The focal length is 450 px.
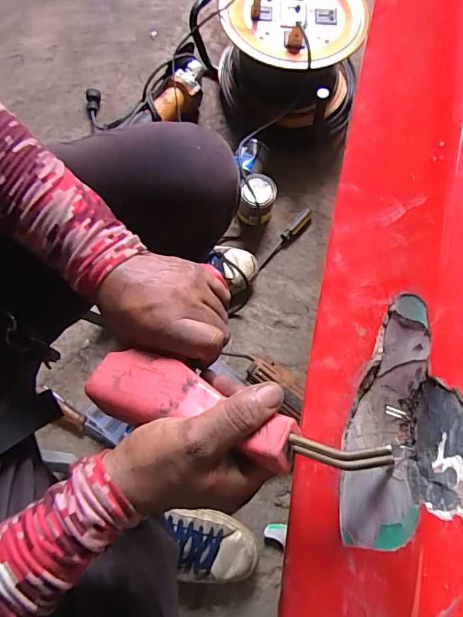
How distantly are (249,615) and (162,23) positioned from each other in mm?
1274

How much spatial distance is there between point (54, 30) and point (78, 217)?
103.6 centimetres

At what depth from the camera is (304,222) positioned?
91.5 cm

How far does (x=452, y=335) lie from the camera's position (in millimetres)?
247

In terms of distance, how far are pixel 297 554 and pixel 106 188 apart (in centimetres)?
33.0

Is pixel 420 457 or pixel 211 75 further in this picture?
pixel 211 75

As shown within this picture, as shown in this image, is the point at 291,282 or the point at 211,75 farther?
the point at 211,75

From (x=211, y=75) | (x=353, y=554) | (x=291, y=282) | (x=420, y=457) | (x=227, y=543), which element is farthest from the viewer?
(x=211, y=75)

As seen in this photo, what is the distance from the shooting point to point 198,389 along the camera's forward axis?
0.308 meters

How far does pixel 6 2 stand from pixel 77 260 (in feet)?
3.966

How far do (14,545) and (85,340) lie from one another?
59.2cm

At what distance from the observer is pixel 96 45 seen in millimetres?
1068

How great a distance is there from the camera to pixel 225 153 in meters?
0.407

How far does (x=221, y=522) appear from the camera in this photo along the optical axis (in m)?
0.704

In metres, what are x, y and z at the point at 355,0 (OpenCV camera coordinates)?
(0.249, -0.619, 0.893)

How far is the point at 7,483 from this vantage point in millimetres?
402

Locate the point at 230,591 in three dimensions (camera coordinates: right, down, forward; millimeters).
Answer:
(-2, 453, 713)

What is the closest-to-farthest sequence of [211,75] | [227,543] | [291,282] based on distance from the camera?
[227,543], [291,282], [211,75]

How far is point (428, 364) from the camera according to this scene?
253 millimetres

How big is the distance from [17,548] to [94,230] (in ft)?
0.750

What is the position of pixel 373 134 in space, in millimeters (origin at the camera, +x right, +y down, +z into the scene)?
(117, -143, 365)

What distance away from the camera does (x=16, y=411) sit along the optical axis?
1.386ft
